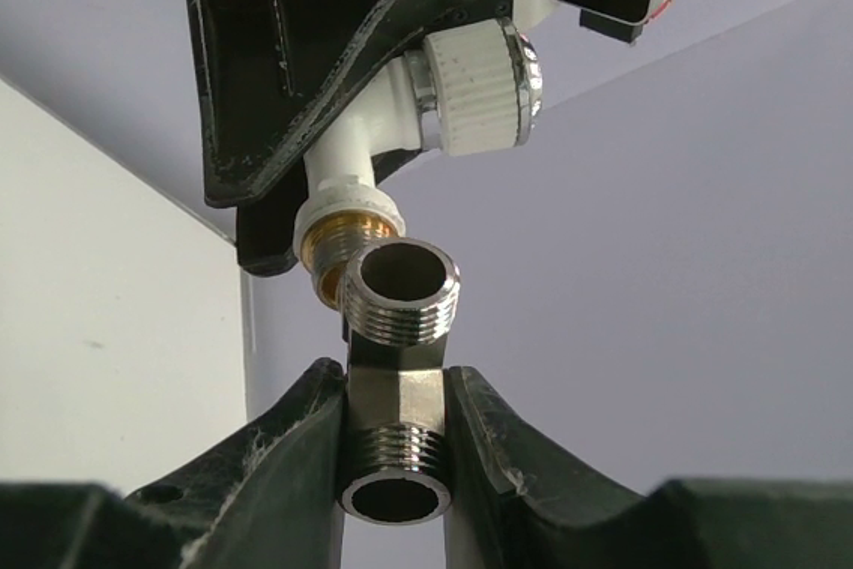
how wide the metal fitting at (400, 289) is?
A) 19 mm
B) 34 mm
A)
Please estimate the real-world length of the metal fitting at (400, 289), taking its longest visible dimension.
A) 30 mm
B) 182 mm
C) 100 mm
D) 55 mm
D)
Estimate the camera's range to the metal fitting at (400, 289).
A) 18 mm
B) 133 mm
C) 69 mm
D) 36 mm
B)
